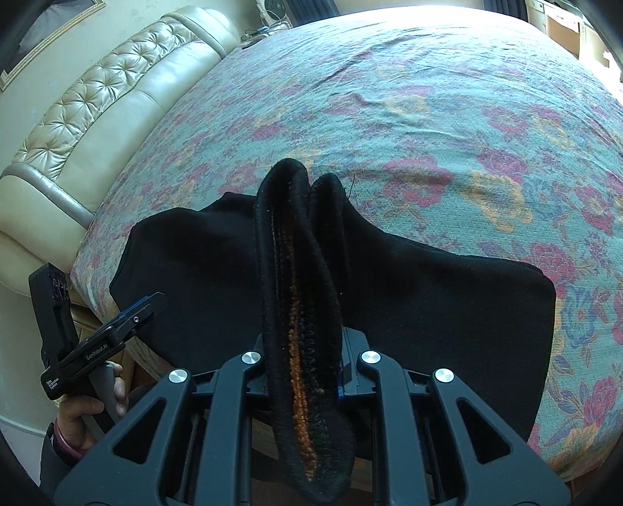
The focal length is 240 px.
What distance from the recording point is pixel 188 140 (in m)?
0.561

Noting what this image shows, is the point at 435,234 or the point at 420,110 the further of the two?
the point at 420,110

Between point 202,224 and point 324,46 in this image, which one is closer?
point 202,224

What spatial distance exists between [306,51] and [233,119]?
0.398 m

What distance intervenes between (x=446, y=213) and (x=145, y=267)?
0.419 meters

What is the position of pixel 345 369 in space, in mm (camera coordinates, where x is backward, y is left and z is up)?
(-71, -11, -38)

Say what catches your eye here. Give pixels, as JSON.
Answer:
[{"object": "hem", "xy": [299, 272]}]

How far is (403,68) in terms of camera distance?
36.3 cm

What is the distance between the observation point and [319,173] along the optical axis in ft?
0.966

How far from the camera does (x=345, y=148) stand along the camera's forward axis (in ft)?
0.983

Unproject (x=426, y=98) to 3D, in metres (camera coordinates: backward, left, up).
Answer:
(-0.295, -0.186, 0.244)

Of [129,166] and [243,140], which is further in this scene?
[129,166]

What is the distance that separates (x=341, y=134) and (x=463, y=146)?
172mm

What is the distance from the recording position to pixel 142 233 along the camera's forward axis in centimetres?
34.8

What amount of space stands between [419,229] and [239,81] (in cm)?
82.1

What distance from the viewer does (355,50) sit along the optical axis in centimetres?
47.7

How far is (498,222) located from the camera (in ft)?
0.599

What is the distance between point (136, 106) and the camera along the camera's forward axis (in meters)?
0.737
